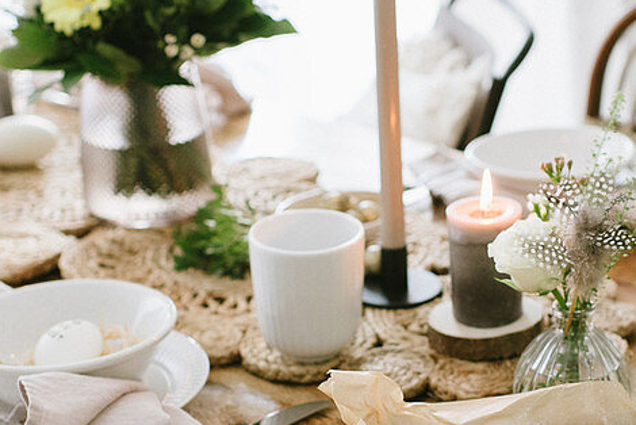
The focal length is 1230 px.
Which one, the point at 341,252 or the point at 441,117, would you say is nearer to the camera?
the point at 341,252

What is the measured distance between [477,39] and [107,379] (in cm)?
127

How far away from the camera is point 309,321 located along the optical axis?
1102mm

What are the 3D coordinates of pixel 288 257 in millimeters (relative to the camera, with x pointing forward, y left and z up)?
(1080, 25, -40)

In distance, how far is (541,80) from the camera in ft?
9.36

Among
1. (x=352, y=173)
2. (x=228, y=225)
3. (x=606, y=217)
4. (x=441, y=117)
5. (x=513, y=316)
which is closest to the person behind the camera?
(x=606, y=217)

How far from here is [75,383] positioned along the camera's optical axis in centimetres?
96

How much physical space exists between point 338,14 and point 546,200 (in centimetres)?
221

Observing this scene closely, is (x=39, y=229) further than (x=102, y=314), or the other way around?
(x=39, y=229)

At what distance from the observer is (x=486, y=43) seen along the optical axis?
2.06 m

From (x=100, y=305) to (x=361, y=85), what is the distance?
2.04 m

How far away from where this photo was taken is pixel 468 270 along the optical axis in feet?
3.68

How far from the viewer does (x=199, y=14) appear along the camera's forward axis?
138 cm

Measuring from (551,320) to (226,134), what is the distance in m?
0.82

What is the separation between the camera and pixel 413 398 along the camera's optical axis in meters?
1.08

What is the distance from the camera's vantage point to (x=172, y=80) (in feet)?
4.53

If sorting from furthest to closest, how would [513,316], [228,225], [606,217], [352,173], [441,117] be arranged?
[441,117] > [352,173] > [228,225] > [513,316] > [606,217]

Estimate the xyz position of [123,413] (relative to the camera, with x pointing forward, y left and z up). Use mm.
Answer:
(960, 150, -156)

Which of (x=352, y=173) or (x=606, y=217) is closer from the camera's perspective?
(x=606, y=217)

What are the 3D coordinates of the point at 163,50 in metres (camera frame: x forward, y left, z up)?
(1.38, 0.17, 0.18)

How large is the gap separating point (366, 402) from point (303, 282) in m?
0.23

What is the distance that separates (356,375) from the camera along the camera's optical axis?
868 mm

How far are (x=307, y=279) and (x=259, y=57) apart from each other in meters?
2.28
